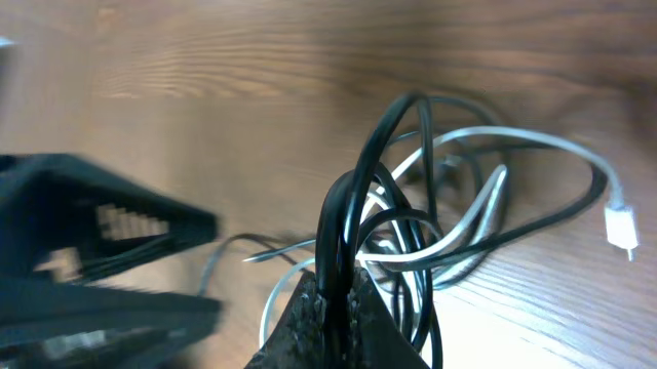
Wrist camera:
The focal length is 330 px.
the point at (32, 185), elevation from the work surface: 22.0 centimeters
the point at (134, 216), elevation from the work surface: 18.4 centimeters
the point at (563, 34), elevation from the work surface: 0.0 centimeters
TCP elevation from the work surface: 17.4 centimeters
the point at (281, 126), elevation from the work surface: 0.0 centimeters
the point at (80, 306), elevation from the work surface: 21.5 centimeters
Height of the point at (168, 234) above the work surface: 17.0 centimeters
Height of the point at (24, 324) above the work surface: 22.7 centimeters
